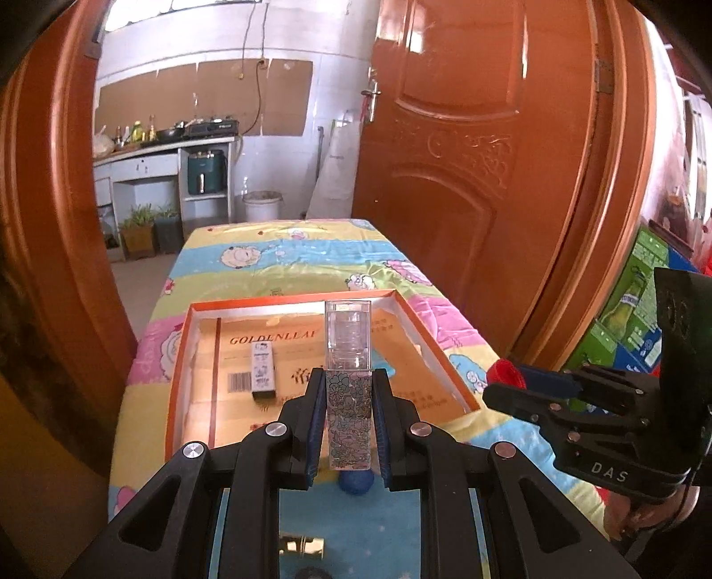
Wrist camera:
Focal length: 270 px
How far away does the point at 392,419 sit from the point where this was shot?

~86 mm

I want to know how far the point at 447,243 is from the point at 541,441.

~650 mm

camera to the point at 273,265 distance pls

~497 mm

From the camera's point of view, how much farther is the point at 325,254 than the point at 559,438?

~471 mm

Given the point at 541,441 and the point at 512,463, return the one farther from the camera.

The point at 541,441

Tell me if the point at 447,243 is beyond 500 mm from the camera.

Yes

